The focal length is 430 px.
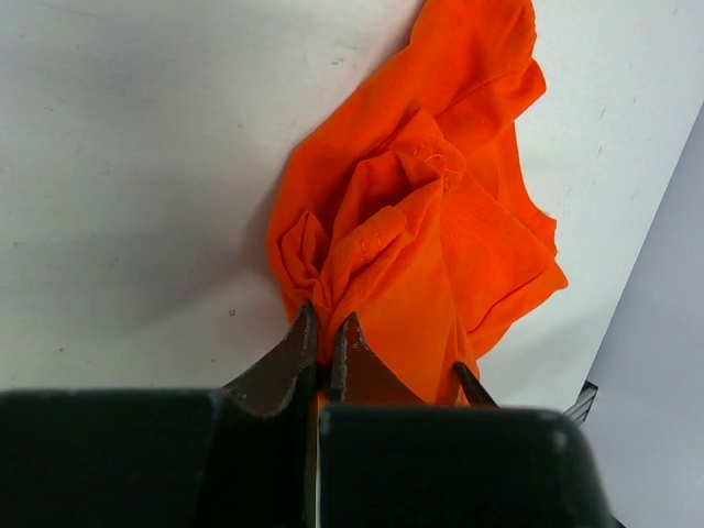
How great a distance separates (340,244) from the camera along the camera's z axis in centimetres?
16.4

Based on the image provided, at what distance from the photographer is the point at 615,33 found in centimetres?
30.7

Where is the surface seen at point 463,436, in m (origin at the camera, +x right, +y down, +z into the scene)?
(0.008, 0.013, 0.032)

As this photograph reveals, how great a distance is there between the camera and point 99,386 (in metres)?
0.155

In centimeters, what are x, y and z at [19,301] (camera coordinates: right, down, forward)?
(-10.0, 1.1, 12.8)

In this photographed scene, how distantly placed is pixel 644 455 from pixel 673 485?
0.166 ft

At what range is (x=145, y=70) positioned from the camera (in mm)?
127

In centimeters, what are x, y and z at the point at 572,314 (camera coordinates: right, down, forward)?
(25.4, 5.4, 49.0)

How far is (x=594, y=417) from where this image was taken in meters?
0.739

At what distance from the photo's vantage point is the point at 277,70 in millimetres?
153

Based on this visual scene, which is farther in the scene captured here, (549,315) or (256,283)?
(549,315)

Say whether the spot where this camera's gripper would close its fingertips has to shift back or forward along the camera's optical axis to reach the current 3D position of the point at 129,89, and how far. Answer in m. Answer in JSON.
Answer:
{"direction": "back", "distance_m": 0.023}

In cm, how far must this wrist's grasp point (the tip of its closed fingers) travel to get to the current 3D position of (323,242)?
4.1

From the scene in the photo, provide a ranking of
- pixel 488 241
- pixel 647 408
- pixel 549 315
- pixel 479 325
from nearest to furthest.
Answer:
pixel 488 241, pixel 479 325, pixel 549 315, pixel 647 408

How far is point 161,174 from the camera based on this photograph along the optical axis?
0.462 ft

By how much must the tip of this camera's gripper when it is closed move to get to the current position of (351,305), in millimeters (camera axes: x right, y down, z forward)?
(6, -4, 6)

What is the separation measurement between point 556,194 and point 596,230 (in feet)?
0.428

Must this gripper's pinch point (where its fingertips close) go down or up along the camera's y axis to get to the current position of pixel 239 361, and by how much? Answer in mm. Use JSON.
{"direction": "down", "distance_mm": 25}

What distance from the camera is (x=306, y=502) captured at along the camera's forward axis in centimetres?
7.5

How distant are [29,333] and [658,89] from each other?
0.513m

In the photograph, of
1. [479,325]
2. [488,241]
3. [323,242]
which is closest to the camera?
[323,242]

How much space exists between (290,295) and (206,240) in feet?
0.132

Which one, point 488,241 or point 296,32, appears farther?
point 488,241

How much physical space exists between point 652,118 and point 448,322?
0.360 meters

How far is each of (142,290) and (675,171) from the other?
706 mm

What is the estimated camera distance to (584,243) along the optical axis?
1.403 ft

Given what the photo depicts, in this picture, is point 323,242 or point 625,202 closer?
point 323,242
